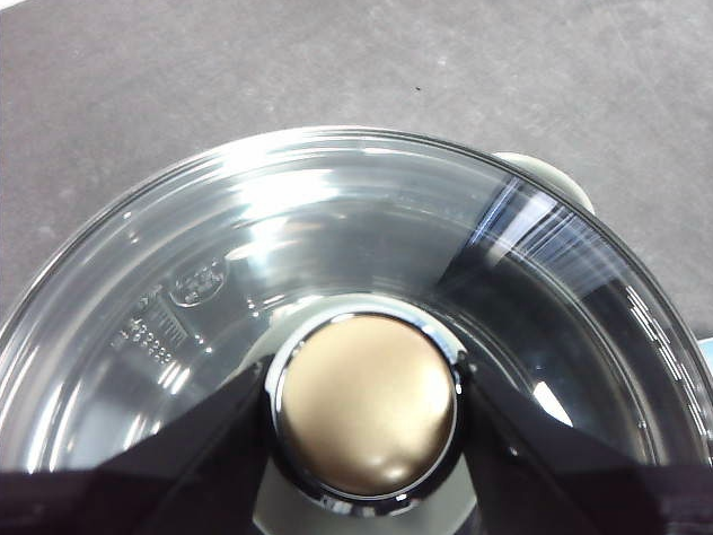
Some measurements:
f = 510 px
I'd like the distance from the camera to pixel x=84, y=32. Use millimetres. 447 mm
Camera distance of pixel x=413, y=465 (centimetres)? 10.0 cm
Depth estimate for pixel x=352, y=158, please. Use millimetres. 183 mm
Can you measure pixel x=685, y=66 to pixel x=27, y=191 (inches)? 21.6 in
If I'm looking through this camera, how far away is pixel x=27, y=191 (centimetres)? 36.9 cm
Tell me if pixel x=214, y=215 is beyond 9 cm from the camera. yep
